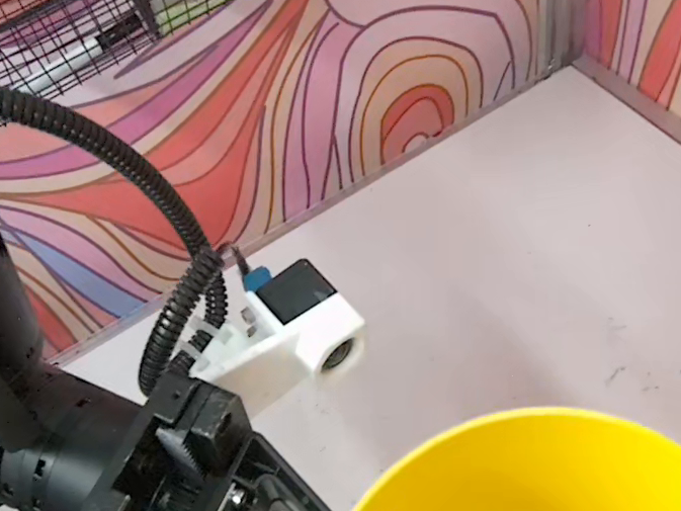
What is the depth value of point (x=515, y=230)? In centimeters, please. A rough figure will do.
64

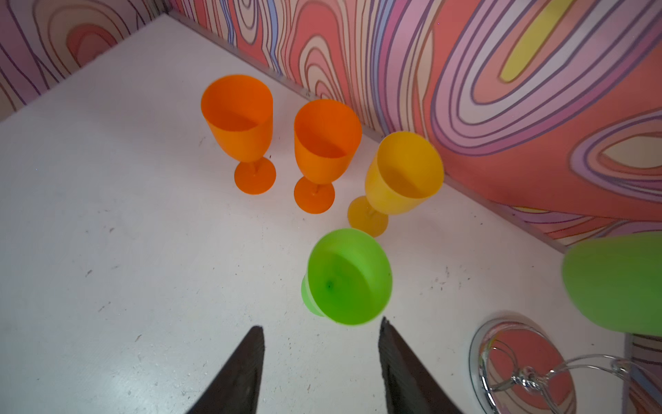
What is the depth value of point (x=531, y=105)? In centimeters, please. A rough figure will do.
34

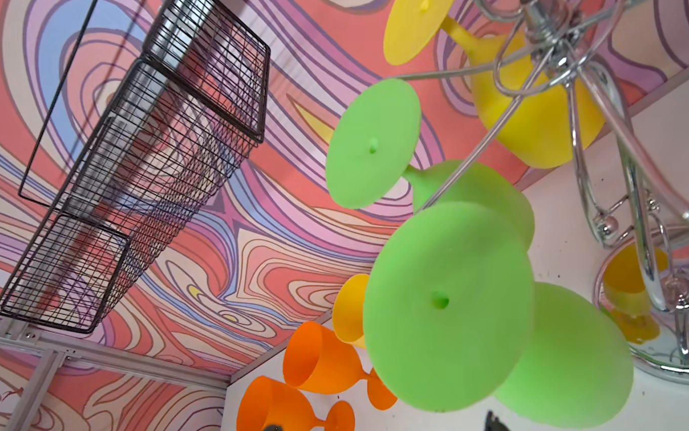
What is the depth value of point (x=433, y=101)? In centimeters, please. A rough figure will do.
46

